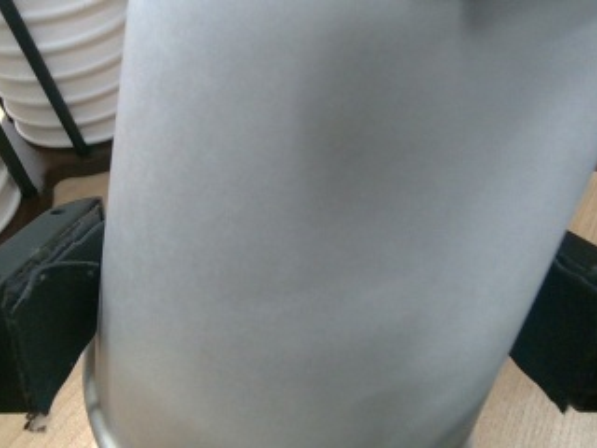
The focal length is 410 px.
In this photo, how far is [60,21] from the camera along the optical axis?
17.2cm

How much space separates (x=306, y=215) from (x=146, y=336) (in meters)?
0.034

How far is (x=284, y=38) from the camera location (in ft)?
0.134

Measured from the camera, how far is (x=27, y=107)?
198 millimetres

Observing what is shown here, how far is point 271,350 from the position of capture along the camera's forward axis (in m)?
0.055

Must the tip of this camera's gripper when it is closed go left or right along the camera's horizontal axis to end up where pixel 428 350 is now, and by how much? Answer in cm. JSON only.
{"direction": "right", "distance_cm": 2.4}

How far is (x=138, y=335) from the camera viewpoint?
0.063 metres

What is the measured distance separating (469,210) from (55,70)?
20.5cm

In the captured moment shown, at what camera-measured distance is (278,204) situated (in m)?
0.047

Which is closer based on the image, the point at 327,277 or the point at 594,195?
the point at 327,277

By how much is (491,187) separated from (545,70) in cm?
1.3

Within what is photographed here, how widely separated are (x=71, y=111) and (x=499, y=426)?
23.8 centimetres

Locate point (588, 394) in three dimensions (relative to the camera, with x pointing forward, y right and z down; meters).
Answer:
(0.071, 0.048, 0.028)

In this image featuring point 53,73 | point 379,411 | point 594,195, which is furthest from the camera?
point 594,195

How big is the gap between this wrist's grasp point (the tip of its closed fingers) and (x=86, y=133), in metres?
0.159

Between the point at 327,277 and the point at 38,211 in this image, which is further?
the point at 38,211

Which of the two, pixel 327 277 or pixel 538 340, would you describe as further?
pixel 538 340

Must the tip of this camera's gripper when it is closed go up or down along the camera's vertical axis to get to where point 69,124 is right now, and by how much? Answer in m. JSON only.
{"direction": "up", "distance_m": 0.048}

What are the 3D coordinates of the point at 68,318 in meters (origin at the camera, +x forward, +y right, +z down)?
(0.069, -0.042, 0.017)

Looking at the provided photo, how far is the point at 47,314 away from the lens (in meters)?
0.064

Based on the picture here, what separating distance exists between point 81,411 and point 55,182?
0.427 ft

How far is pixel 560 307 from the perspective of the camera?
0.071 metres

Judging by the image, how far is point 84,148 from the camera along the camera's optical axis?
0.215 m

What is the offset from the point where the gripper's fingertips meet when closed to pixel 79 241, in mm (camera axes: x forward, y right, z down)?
(-34, -36, 8)

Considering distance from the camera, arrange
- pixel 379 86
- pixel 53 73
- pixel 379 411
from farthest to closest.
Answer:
pixel 53 73
pixel 379 411
pixel 379 86

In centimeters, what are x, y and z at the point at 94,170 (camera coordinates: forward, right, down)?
(22.2, -11.7, -3.0)
